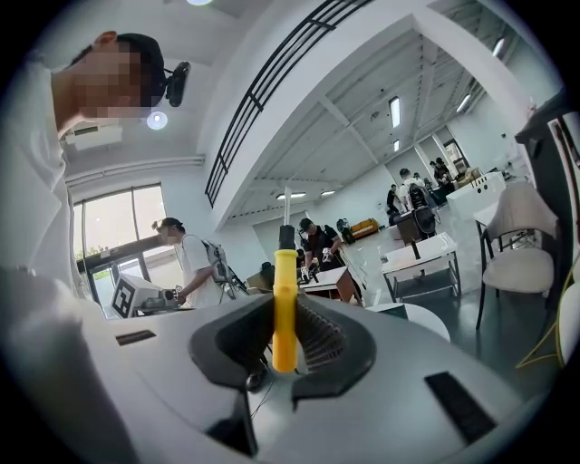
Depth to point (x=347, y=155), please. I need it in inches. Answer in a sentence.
Point (x=347, y=155) appears at a camera distance of 132 in.
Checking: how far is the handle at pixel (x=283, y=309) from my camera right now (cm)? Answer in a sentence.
The handle at pixel (x=283, y=309) is at a depth of 9 cm.
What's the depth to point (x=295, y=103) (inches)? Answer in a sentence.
Point (x=295, y=103) has a depth from the camera of 47 in.
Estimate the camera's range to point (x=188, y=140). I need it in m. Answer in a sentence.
Measured from the camera, point (x=188, y=140) is 2.87 m away.
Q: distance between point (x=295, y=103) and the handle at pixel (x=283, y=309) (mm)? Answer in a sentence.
The actual distance between point (x=295, y=103) and the handle at pixel (x=283, y=309) is close to 1815 mm.
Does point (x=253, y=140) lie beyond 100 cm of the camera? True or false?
True.
